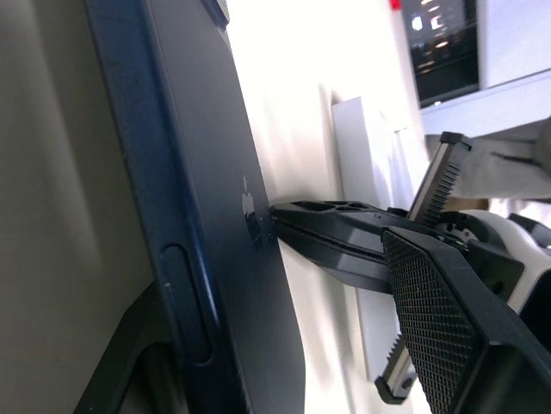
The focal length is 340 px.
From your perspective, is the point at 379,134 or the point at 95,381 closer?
the point at 95,381

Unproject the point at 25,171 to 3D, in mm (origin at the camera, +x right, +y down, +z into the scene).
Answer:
(-49, -7, 65)

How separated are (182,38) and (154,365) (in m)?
0.07

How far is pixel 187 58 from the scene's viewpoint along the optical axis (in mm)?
73

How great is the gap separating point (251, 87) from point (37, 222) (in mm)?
103

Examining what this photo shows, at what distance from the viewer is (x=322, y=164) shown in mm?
198

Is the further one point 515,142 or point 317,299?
point 515,142

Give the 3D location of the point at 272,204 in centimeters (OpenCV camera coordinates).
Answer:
(-0.2, -0.1, 13.5)

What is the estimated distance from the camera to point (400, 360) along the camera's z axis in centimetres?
14.7

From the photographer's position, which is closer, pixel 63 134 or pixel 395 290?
pixel 63 134

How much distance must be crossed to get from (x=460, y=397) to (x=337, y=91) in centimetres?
22.2

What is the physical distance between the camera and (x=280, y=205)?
0.438ft

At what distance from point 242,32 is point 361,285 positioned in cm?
12.1

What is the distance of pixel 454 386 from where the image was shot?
6.3cm

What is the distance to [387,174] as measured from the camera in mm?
245

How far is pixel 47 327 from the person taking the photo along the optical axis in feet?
0.21

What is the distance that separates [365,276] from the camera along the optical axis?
5.50 inches

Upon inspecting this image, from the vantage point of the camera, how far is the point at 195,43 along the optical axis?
0.273ft

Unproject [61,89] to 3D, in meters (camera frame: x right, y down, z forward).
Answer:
(-0.048, -0.026, 0.074)

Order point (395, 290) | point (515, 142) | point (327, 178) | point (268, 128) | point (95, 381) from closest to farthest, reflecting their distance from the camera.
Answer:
1. point (95, 381)
2. point (395, 290)
3. point (268, 128)
4. point (327, 178)
5. point (515, 142)

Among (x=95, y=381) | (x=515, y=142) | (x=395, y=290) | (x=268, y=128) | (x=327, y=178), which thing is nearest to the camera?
(x=95, y=381)

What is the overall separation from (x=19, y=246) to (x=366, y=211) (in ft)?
0.38
